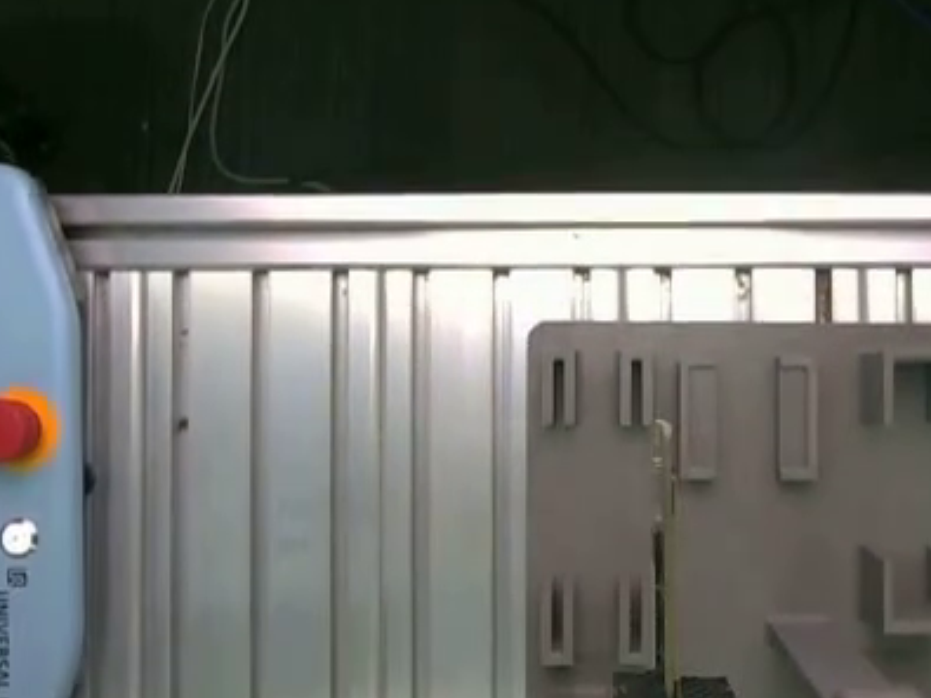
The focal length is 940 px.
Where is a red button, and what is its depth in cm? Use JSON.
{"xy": [3, 427], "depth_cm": 40.6}
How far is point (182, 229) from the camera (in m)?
0.465
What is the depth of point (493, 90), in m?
1.294
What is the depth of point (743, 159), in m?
1.295
